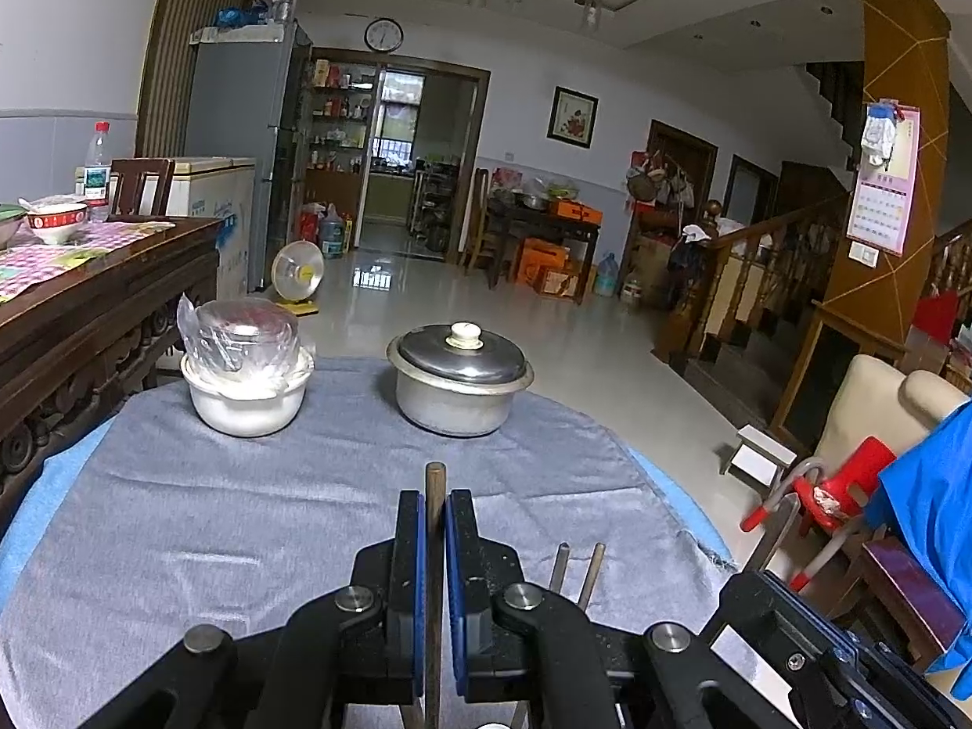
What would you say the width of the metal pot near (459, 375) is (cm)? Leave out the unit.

20.0

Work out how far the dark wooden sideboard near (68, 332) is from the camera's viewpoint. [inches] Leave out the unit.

18.6

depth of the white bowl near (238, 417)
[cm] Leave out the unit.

56.8

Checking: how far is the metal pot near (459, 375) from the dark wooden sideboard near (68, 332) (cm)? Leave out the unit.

51.9

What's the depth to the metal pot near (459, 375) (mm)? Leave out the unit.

644

